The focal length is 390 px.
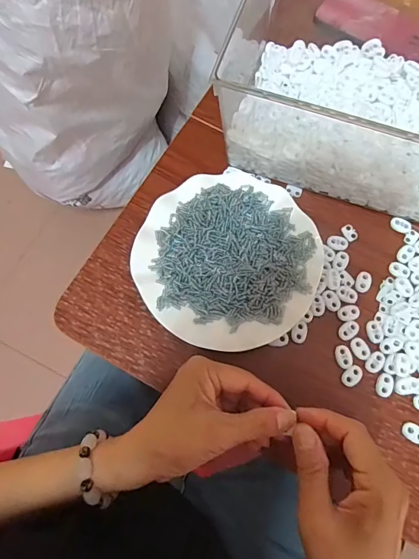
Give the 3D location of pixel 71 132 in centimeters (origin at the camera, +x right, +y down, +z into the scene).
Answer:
(-23.6, -25.1, 66.4)

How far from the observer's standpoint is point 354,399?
0.377 m

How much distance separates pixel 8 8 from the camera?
43.3cm

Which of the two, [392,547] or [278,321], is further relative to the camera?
[278,321]

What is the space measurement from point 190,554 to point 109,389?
20.8 cm

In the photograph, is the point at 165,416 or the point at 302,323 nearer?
the point at 165,416

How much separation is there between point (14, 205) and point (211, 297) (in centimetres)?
162.8

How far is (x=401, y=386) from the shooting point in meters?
0.370

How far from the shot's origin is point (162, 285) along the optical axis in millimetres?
391

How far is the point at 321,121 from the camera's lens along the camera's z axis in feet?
1.312

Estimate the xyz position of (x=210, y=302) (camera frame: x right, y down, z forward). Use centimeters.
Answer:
(0.1, 2.3, 39.0)

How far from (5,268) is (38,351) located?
507 mm

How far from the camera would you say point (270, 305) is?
0.385 m

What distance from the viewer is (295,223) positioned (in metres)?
0.405

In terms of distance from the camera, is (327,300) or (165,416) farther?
(327,300)

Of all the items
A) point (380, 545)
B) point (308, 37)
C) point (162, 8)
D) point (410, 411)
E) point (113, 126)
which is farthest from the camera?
point (113, 126)

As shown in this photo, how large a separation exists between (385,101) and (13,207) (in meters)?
1.681

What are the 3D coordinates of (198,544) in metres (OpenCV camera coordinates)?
(-0.010, 0.258, 0.393)

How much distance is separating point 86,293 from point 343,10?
48.3cm

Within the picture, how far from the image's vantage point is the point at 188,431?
0.923 feet

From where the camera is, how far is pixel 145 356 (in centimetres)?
39.5

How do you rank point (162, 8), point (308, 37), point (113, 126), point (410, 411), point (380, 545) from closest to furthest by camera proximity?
point (380, 545) → point (410, 411) → point (308, 37) → point (162, 8) → point (113, 126)
